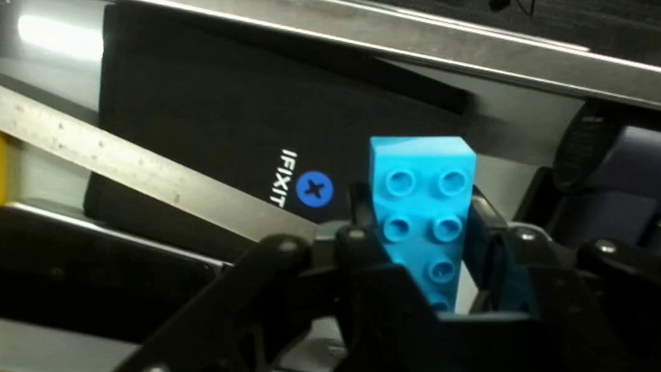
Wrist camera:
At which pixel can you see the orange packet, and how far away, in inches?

I'd need a view that shows the orange packet, and this one doesn't.

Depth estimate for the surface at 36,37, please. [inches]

11.1 inches

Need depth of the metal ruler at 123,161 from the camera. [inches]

11.1 inches

